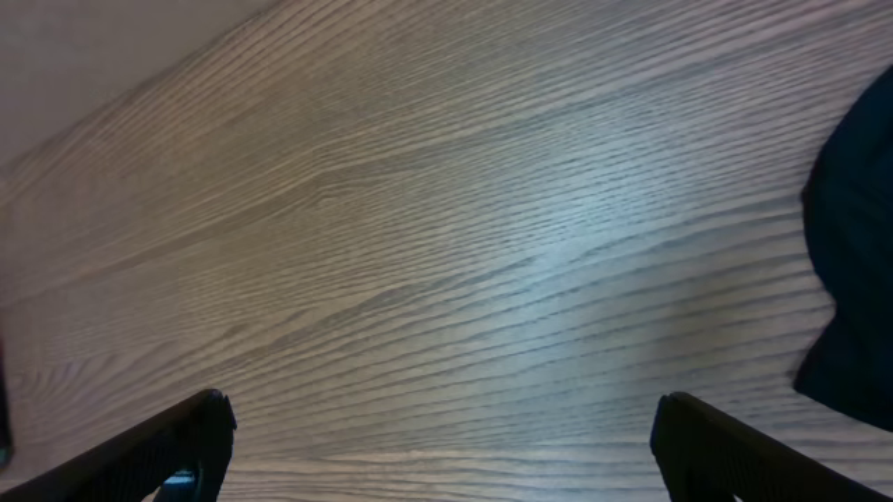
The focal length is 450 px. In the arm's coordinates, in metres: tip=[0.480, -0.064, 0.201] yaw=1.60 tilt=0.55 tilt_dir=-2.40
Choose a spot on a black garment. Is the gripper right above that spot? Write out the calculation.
Black garment: pixel (844, 377)
Going straight down, the gripper lands at: (566, 299)
Gap right in the image: about 0.140 m
Gap up in the image: about -0.032 m
Image right, in the arm's axes = (cos(yaw), sin(yaw)) = (cos(1.60), sin(1.60)) = (-0.029, 1.000)
Image up, in the arm's axes = (-sin(yaw), cos(yaw)) = (-1.000, -0.029)
Move = gap right * image right + gap up * image up = 0.140 * (-0.029, 1.000) + (-0.032) * (-1.000, -0.029) = (0.028, 0.141) m
Goal = tip + move = (0.480, -0.064) + (0.028, 0.141) = (0.508, 0.077) m
Distance to move = sqrt(0.028^2 + 0.141^2) = 0.144 m
Lined up (within 0.02 m)? 0.144 >= 0.02, so no
